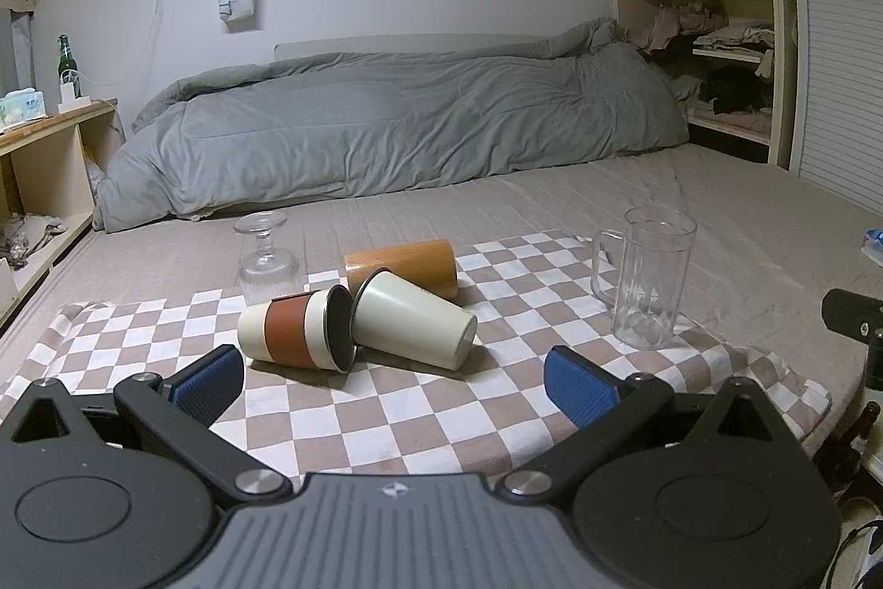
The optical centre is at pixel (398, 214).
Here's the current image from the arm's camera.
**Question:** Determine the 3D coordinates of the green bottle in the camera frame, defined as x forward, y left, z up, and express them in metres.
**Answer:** (1.124, 1.076, 0.577)

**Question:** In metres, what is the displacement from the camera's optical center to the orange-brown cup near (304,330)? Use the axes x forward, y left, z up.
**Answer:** (0.398, 0.082, -0.079)

